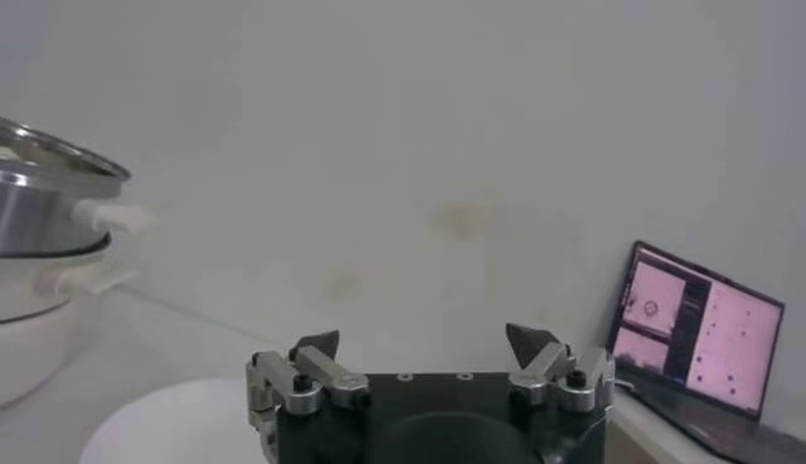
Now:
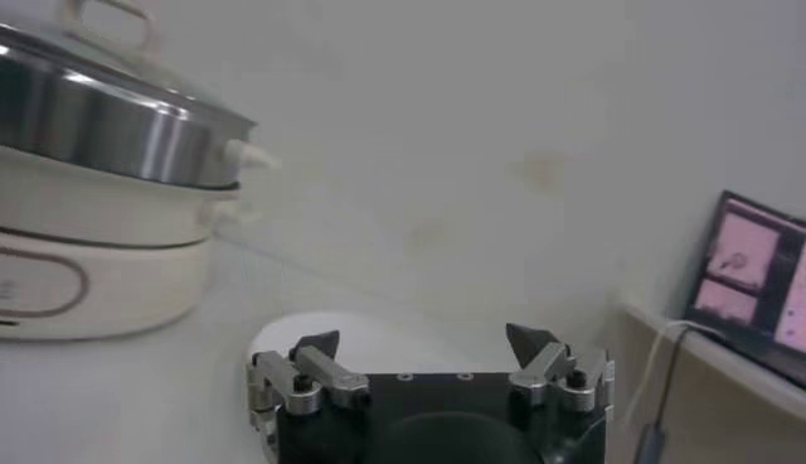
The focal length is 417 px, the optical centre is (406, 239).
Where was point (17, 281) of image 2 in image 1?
out of view
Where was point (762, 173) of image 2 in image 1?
[669, 224]
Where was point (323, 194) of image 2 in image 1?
[234, 242]
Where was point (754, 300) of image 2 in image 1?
[667, 348]
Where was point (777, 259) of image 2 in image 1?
[685, 306]
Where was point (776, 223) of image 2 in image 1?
[684, 272]
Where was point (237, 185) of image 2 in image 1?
[106, 243]
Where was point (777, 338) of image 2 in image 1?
[689, 385]
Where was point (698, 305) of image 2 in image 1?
[615, 354]
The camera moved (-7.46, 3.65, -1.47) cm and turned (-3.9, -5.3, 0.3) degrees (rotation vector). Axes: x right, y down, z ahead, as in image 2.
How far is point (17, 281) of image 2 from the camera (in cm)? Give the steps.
In image 1: out of view, so can't triangulate
Estimated depth ~ 29.7 cm
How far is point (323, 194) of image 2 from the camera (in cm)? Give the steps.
In image 1: (234, 242)
Lens distortion: small
Without the rotation = (234, 242) rotated by (3.9, 5.3, -0.3) degrees = (277, 215)
Parallax in x = 277 - 323 = -46 px
Pixels from centre = 277 - 406 = -129 px
Depth = (focal length * move right - pixels from centre * move ahead) / parallax = (417 * (-7.46) - (-129) * (-1.47)) / (-46) = (-3110.82 - 189.63) / (-46) = -3300.45 / (-46) = 71.7 cm
